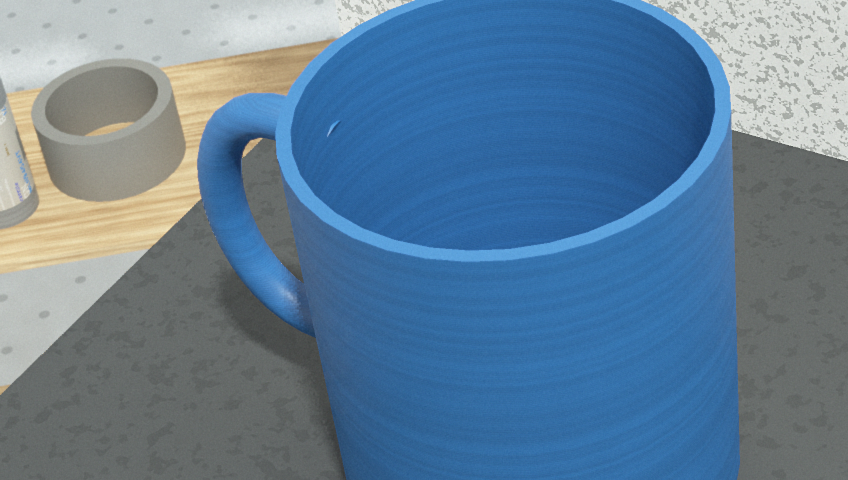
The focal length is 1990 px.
What's the camera depth reading for the mug at pixel <495, 172>, in centimeters? Round it. Number only.
45
Camera distance of the spot at pixel <450, 160>, in centimeters? Round it. Number only.
45
What's the depth to the spot at pixel <177, 329>, in centimeters? Round it. Number only.
50
what depth is the spot at pixel <704, 398> at
[centimeters] Round it. Number only.
40
30 cm: is the spot at pixel <406, 223> farther than that from the camera?
yes
what is distance between the spot at pixel <414, 61> and the mug at pixel <495, 172>
[centimeters] Round it. Number only.
4
Could you estimate how far the spot at pixel <414, 61> is from the camera, in centimeters? Round it. Number only.
43
